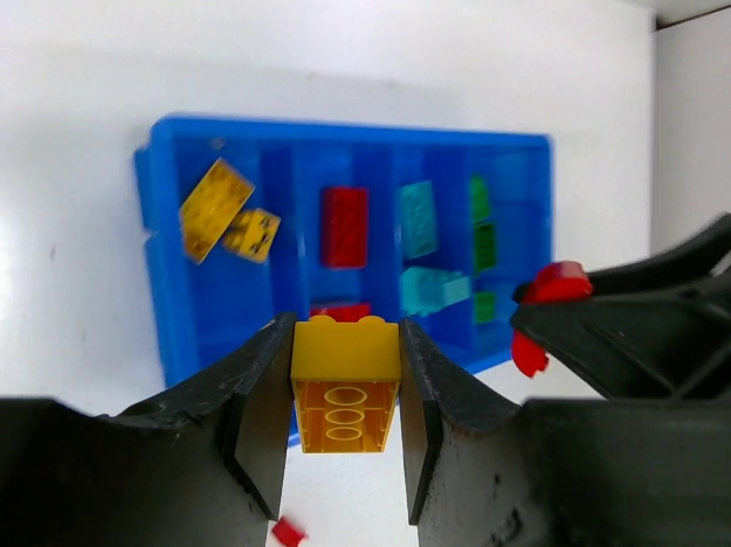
Let me know the depth of the yellow brick at <345, 383>.
a. 2.4 in b. 5.3 in c. 11.3 in d. 1.1 in
-> b. 5.3 in
Could you estimate how far the point at <435, 202> is from the camera?
a. 16.7 in b. 26.1 in c. 10.7 in
-> a. 16.7 in
Determine whether the point at <107, 111> is positioned farther from the camera than the point at <502, 53>.
a. Yes b. No
-> b. No
Determine the distance from the yellow brick at <345, 383> to the point at <107, 111>.
a. 10.1 in b. 20.1 in
-> a. 10.1 in
